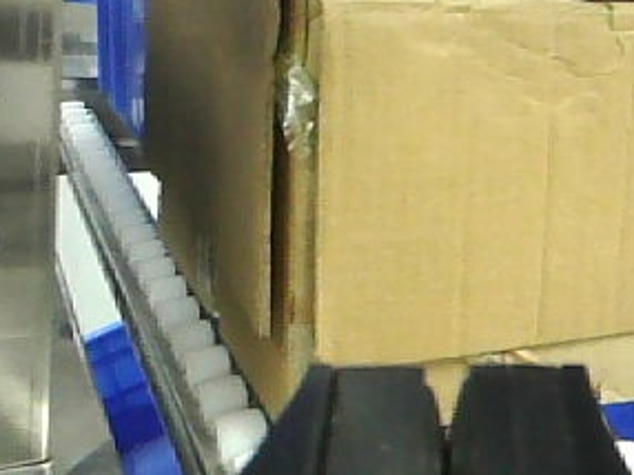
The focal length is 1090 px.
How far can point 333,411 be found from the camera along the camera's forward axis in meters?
0.10

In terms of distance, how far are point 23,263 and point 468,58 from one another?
188mm

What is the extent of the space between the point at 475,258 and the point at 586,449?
371 millimetres

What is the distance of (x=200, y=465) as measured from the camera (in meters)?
0.47

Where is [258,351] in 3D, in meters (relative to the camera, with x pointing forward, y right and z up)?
(0.497, -0.026, -0.050)

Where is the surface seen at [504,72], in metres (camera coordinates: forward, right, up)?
(0.443, 0.077, 0.068)

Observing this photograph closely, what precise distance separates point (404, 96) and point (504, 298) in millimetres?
105

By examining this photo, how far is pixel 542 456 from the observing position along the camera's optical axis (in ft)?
0.30

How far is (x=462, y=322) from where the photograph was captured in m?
0.47

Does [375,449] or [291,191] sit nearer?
[375,449]

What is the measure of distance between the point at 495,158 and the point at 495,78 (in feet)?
0.11

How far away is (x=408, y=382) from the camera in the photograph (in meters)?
0.10

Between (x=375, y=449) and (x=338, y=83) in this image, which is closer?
(x=375, y=449)

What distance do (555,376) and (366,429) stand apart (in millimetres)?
20

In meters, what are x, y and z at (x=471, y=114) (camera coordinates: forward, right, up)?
(0.438, 0.062, 0.050)

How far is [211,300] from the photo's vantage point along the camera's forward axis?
57.3 cm

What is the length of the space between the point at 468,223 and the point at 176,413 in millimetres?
155

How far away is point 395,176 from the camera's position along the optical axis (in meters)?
0.44

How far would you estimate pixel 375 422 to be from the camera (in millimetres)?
97

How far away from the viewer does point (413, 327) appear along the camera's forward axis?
464 mm
